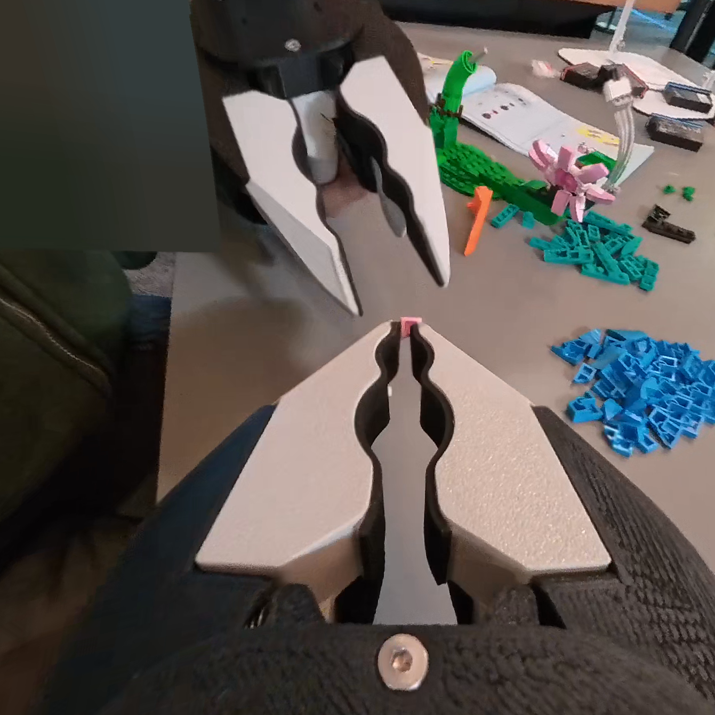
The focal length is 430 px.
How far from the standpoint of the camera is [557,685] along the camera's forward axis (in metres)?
0.04

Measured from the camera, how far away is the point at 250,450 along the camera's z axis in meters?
0.09

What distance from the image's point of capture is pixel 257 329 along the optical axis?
0.23 meters

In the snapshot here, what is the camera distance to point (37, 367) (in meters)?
0.22

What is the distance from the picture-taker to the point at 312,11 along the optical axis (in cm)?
18.8

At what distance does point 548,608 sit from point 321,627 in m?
0.03

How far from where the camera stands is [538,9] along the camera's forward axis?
65.4 cm

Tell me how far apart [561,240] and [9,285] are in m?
0.32

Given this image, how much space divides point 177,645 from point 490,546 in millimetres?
45

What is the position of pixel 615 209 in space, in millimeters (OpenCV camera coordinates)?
(215, -121, 333)

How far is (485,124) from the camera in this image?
15.85 inches

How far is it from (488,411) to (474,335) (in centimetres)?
15.1

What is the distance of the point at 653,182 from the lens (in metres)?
0.37

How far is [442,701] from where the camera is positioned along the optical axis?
0.149 ft

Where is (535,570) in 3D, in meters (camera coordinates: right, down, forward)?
(0.027, 0.032, 0.060)

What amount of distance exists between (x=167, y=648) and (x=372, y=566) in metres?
0.11

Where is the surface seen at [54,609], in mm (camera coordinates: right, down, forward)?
(-151, 129, 238)
